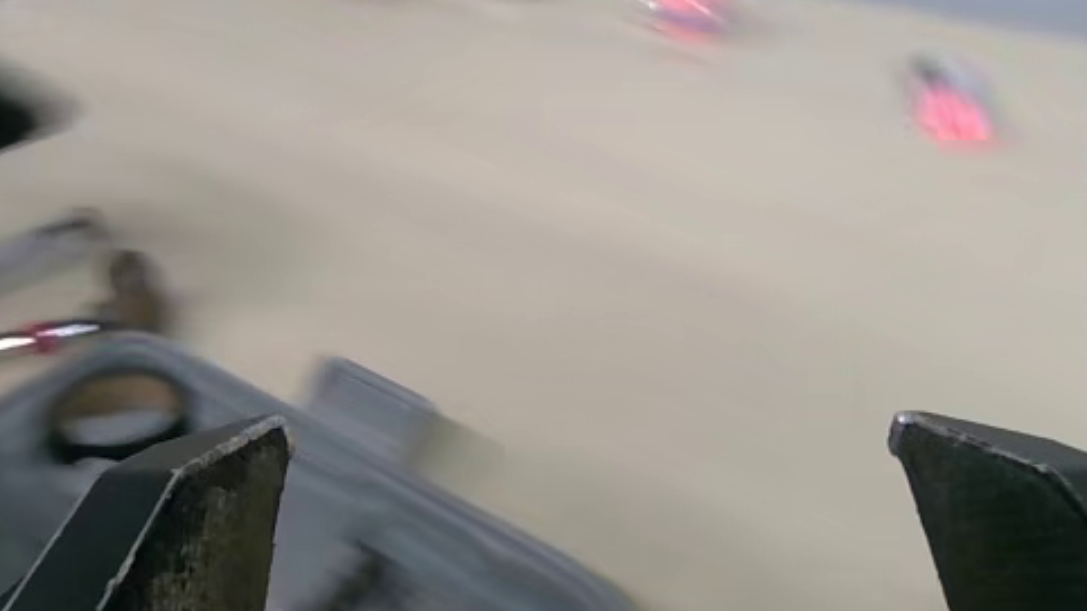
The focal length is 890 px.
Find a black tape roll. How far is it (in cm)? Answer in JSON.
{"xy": [116, 413], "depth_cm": 28.1}
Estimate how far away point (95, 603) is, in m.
0.060
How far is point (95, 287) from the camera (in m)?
0.361
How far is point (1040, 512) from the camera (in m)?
0.074
